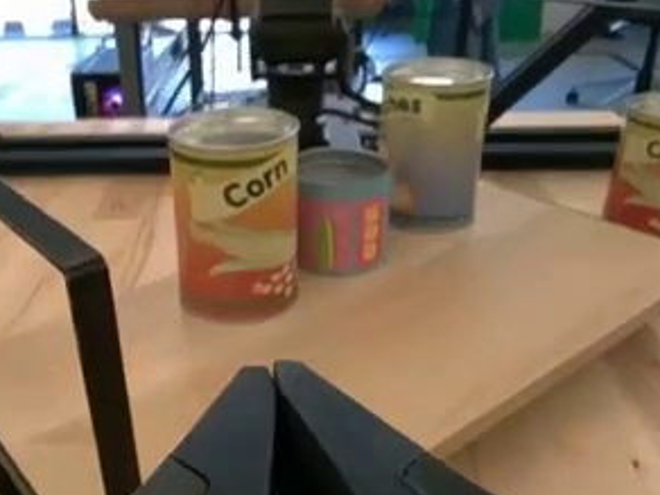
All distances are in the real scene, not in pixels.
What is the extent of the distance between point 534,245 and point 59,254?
0.37 meters

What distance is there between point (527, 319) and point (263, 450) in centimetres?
34.5

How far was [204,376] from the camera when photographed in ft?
1.13

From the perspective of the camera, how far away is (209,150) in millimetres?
346

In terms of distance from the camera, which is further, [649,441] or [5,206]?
[649,441]

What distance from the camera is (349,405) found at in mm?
91

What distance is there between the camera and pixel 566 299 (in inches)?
16.70

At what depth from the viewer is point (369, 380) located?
349mm

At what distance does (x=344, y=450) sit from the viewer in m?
0.08

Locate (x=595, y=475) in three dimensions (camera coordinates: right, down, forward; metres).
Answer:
(0.122, 0.107, 0.366)

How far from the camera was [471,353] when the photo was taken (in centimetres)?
37.3

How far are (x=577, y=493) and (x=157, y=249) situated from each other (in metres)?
0.34

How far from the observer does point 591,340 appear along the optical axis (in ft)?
1.28

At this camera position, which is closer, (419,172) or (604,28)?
(419,172)

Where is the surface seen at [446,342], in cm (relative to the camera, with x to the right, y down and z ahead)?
(5.6, 4.8, 38.2)

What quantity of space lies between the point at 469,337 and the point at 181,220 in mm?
157

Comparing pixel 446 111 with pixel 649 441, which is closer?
pixel 649 441

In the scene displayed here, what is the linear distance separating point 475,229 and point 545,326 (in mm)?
115

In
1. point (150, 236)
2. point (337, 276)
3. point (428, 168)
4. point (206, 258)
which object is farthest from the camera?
point (150, 236)

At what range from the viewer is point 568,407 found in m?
0.41

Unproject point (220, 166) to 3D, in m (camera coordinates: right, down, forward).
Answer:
(-0.053, -0.039, 0.348)

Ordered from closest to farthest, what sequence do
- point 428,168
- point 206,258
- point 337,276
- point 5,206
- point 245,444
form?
point 245,444 < point 5,206 < point 206,258 < point 337,276 < point 428,168

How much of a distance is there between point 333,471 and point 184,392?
0.27 metres
